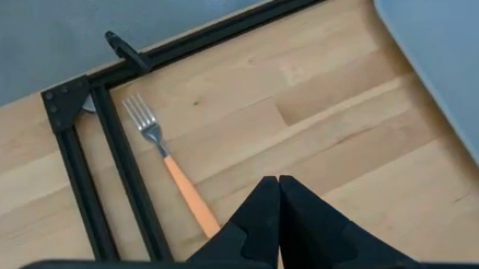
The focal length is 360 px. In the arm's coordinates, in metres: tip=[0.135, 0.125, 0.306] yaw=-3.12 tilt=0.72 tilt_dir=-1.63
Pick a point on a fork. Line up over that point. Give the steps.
Fork: at (171, 164)
Where the gripper would land: (232, 247)
Offset right in the image ~ -0.075 m
Offset up in the image ~ 0.096 m
Image right, in the arm's axes = (cos(yaw), sin(yaw)) = (cos(-3.12), sin(-3.12)) = (-1.000, -0.022)
Image up, in the arm's axes = (-sin(yaw), cos(yaw)) = (0.022, -1.000)
Move = offset right * image right + offset up * image up = -0.075 * (-1.000, -0.022) + 0.096 * (0.022, -1.000) = (0.077, -0.094) m
Target = tip + move = (0.135, 0.125) + (0.077, -0.094) = (0.212, 0.031) m
Distance to move = sqrt(0.077**2 + (-0.094)**2) = 0.122 m
Lined up before the move (within 0.02 m)? 0.122 >= 0.02, so no
